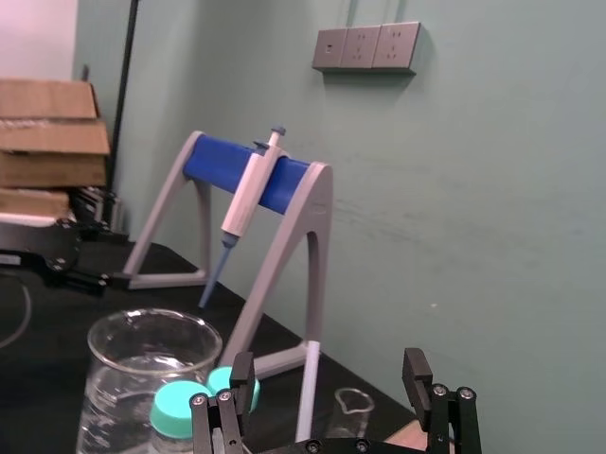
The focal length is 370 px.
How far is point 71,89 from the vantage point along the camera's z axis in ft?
5.181

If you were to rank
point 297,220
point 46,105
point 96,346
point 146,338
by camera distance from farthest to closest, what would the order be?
point 46,105, point 297,220, point 146,338, point 96,346

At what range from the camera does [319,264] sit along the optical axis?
47.4cm

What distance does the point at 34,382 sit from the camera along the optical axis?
35.9 centimetres

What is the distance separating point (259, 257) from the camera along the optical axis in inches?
41.40

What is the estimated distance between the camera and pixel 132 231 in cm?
163.1

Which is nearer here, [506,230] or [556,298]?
[556,298]

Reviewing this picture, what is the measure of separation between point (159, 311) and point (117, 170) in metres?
1.655

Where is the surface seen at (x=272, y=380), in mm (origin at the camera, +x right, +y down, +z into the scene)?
(-43, 183, 460)

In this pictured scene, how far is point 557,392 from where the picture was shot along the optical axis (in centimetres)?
57.7

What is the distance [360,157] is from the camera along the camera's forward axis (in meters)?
0.830

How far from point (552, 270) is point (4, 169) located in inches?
75.33

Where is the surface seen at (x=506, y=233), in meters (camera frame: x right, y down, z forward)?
(0.338, 0.000, 0.630)

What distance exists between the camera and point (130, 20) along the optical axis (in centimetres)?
100.7

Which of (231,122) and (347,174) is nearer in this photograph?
(347,174)

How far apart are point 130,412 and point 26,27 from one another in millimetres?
2612

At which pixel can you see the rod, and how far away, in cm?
(308, 393), 20.5 cm

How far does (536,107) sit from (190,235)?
1089 mm
